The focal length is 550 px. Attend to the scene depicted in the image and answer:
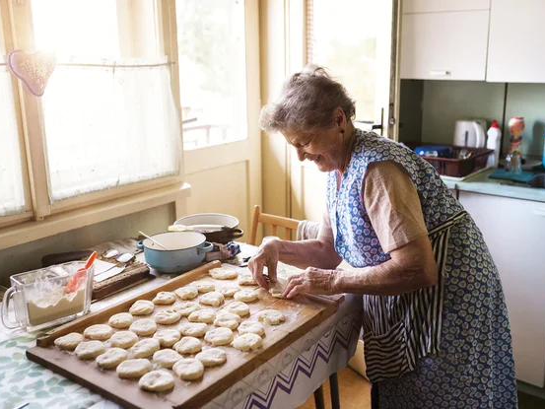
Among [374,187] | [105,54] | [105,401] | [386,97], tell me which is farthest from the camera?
[386,97]

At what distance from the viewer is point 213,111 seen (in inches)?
117

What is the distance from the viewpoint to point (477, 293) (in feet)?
4.80

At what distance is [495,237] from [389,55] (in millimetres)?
992

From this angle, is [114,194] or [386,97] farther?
[386,97]

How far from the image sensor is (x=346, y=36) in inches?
114

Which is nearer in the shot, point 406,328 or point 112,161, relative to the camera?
point 406,328

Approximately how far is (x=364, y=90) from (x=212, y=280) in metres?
1.62

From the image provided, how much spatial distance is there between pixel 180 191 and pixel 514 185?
149 cm

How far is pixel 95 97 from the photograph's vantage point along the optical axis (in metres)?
1.95

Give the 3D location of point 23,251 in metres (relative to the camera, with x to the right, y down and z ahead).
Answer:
(-0.82, 0.16, 1.79)

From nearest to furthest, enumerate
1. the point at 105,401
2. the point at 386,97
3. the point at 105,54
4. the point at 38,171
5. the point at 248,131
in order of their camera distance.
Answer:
the point at 105,401 < the point at 38,171 < the point at 105,54 < the point at 386,97 < the point at 248,131

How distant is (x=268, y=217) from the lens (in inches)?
88.4

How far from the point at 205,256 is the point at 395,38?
5.02ft

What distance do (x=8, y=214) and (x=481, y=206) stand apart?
6.43ft

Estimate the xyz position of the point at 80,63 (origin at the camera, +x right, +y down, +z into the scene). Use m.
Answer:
(-0.66, -0.48, 1.87)

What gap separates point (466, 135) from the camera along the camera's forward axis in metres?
2.91

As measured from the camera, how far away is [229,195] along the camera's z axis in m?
3.15

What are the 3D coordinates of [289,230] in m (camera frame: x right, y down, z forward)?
(0.07, 0.10, 2.21)

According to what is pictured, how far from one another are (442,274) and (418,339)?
19cm

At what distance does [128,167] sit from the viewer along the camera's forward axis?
83.7 inches

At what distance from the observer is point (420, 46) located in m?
2.73

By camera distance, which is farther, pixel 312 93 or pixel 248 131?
pixel 248 131
